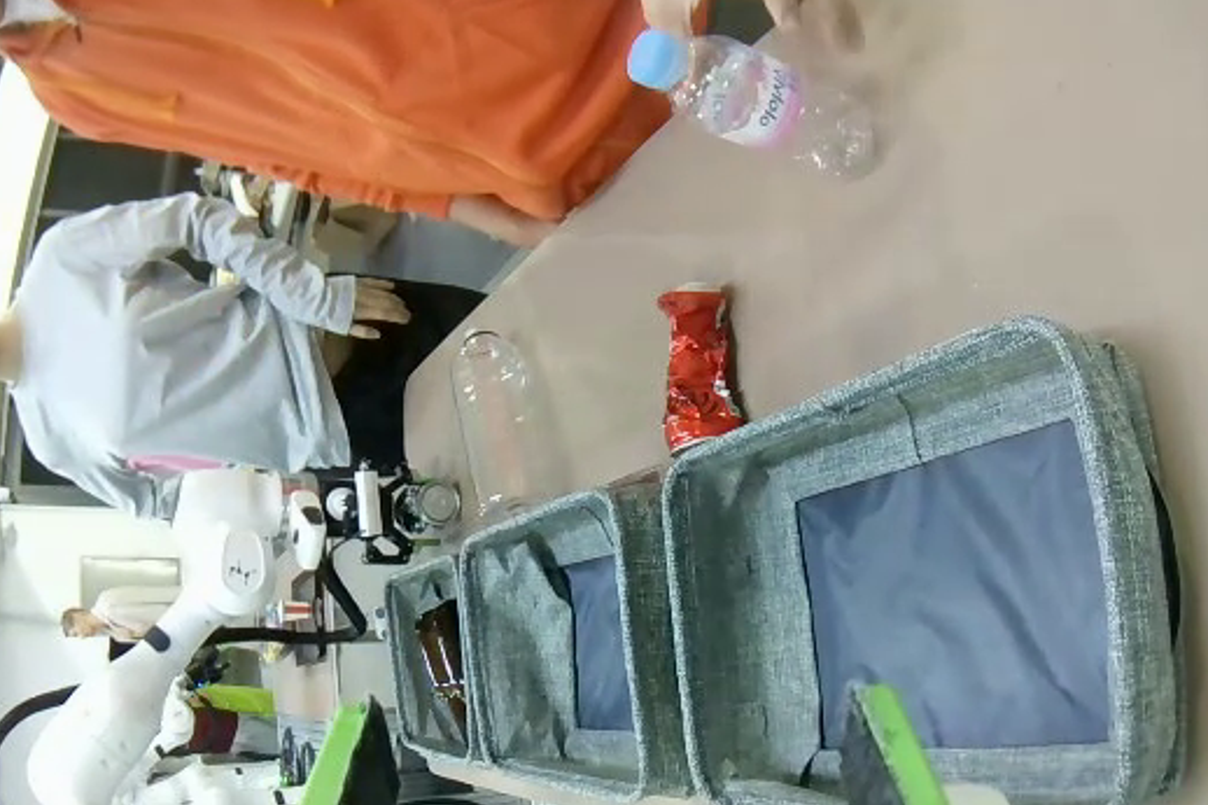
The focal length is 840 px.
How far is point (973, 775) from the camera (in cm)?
39.9
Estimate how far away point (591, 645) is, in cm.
76.9
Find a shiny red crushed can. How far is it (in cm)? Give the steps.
Position in the image: (700, 402)
Opposite edges: (669, 371), (732, 362)
Span in the image = sqrt((732 - 669)**2 + (371 - 362)**2) = 64 px
True span ~ 4.6 cm
Distance = focal length * true span / span in the image = 840 * 4.6 / 64 = 60.4 cm
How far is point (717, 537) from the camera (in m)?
0.546
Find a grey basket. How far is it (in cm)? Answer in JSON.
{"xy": [1010, 379], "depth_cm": 38.5}
